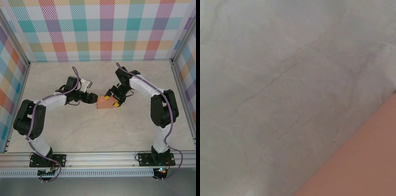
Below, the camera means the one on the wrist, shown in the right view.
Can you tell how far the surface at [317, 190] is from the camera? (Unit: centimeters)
approximately 15.3 cm
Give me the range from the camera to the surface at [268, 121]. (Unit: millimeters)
approximately 189 mm
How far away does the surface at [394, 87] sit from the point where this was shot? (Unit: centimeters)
approximately 24.8 cm
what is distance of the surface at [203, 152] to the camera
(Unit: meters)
approximately 0.167 m
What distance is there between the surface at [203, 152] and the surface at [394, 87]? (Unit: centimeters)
approximately 16.6 cm
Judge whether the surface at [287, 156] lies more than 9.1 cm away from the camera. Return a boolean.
true
